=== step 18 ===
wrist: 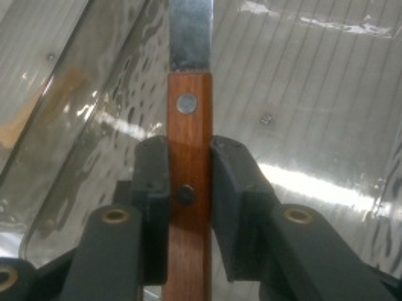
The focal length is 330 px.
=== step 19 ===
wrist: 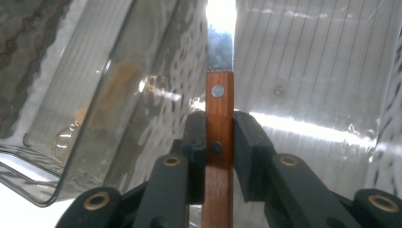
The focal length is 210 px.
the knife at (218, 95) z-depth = 8 centimeters
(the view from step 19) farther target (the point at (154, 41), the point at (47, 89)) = the point at (47, 89)
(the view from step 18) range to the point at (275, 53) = 24 centimeters
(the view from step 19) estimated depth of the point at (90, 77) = 23 centimeters
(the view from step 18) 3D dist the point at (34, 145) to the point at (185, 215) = 12 centimeters
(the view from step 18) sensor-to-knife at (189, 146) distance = 8 centimeters
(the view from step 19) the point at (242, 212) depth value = 16 centimeters
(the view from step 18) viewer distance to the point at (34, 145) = 17 centimeters
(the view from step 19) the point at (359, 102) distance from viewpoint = 16 centimeters
